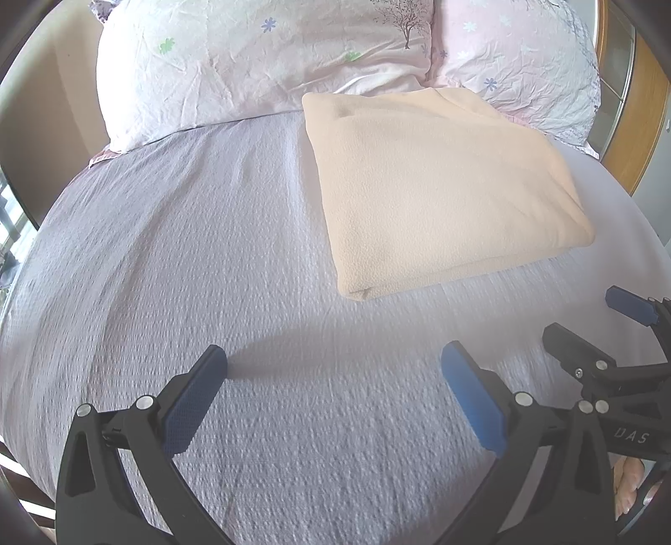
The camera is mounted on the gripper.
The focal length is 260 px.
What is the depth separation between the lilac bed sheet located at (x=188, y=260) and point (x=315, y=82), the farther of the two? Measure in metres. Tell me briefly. 0.116 m more distance.
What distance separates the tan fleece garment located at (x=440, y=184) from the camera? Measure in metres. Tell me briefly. Roughly 0.129 m from the viewpoint.
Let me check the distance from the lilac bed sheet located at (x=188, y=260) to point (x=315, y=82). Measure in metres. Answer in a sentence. I get 0.276 m.
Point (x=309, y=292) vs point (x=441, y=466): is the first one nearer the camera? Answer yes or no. no
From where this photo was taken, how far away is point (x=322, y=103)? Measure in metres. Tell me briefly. 0.202 m from the camera.
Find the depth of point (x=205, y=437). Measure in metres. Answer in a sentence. It's 0.091 m away.
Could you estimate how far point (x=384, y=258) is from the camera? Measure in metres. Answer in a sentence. The depth is 0.119 m.
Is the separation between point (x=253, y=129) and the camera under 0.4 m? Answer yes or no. yes
